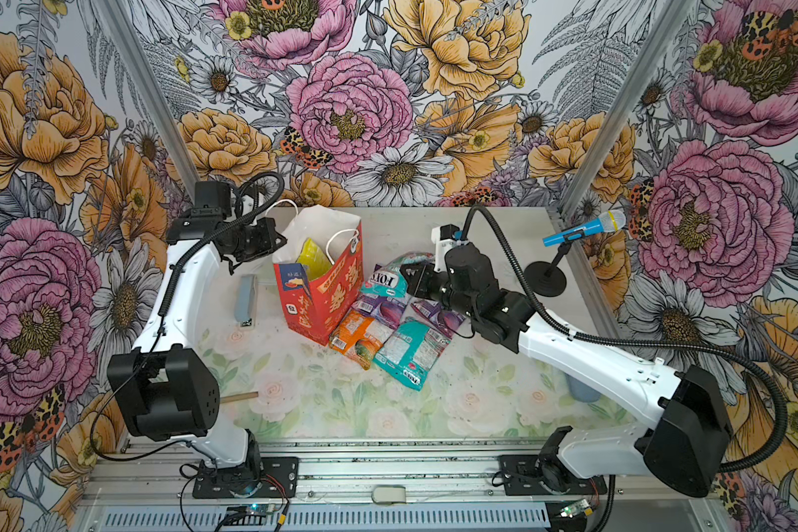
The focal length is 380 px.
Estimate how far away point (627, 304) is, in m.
0.993
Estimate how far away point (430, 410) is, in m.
0.845
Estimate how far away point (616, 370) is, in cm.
46.4
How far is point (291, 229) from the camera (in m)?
0.856
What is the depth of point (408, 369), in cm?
87.5
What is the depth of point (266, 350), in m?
0.930
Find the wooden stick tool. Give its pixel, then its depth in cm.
(243, 396), 86.6 cm
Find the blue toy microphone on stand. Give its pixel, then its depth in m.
(543, 279), 1.049 m
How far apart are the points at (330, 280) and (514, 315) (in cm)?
37.2
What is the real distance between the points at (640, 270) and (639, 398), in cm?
63.5
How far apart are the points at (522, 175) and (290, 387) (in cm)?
91.1
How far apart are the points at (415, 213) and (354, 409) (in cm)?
65.2
